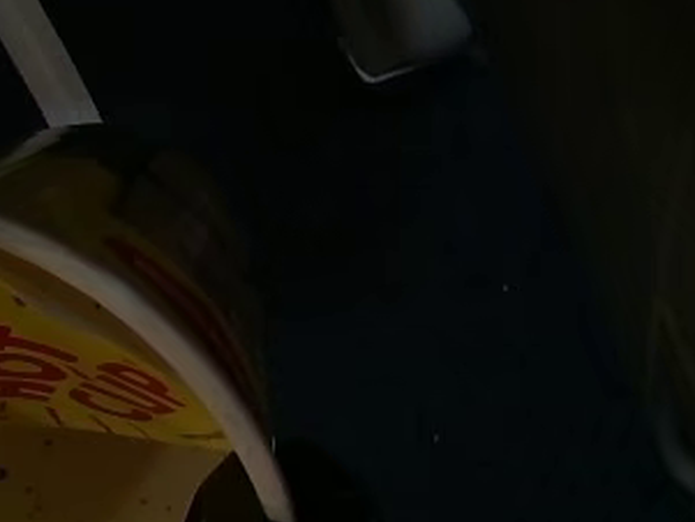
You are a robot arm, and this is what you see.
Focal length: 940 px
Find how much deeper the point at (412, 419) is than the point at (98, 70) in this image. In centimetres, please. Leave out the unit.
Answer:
7.9
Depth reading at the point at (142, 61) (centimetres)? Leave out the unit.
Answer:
50.0
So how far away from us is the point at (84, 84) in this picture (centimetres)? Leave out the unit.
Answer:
50.2
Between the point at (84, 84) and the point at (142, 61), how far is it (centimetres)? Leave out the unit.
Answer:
3.4
